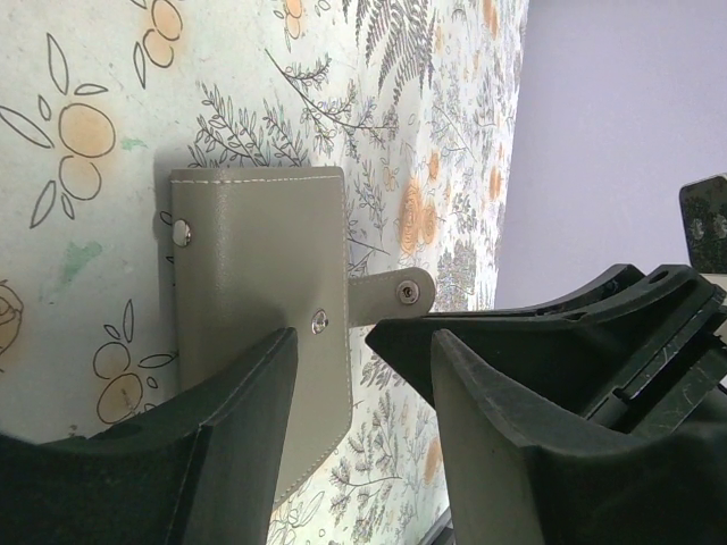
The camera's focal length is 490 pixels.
In this image, the depth of the spot at pixel column 268, row 28 is roughly 154 mm.
Looking through the camera, the spot at pixel column 615, row 321 is about 176 mm away.
The distance from the camera to the spot at pixel column 8, row 318 is 91 mm.
